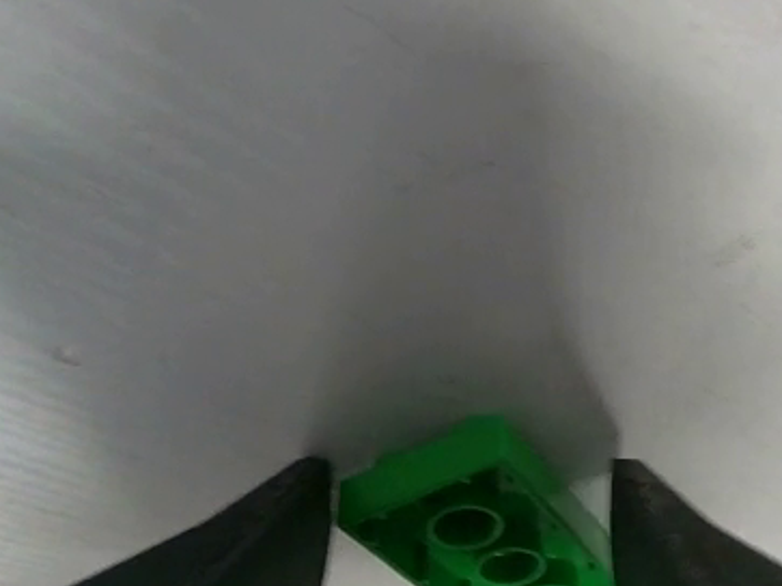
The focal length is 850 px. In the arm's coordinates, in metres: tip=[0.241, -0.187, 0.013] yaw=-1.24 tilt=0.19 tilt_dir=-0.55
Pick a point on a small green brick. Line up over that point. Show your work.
Small green brick: at (466, 513)
Where the gripper would land: (466, 475)
Error right in the image ~ 0.000 m
Error up in the image ~ -0.004 m
Image right, in the arm's axes = (cos(yaw), sin(yaw)) = (cos(-1.24), sin(-1.24)) = (0.325, -0.946)
Image up, in the arm's axes = (-sin(yaw), cos(yaw)) = (0.946, 0.325)
Move = error right * image right + error up * image up = 0.000 * (0.325, -0.946) + (-0.004) * (0.946, 0.325) = (-0.004, -0.001) m
Target = tip + move = (0.241, -0.187) + (-0.004, -0.001) = (0.237, -0.188) m
Distance to move = sqrt((-0.004)**2 + (-0.001)**2) = 0.004 m
Already lined up (within 0.02 m)? 0.004 < 0.02, so yes
